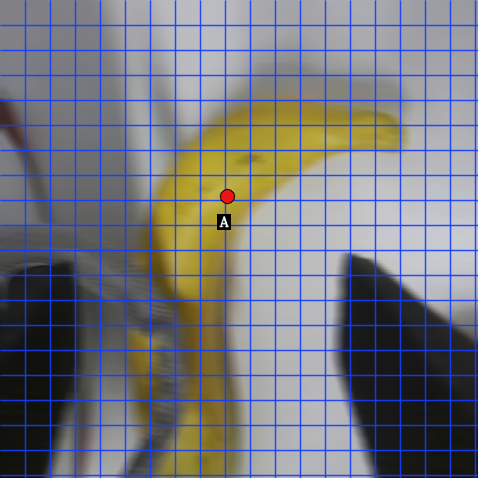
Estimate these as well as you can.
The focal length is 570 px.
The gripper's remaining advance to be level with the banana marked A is 9 centimetres.
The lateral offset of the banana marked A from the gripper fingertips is 1 centimetre right.
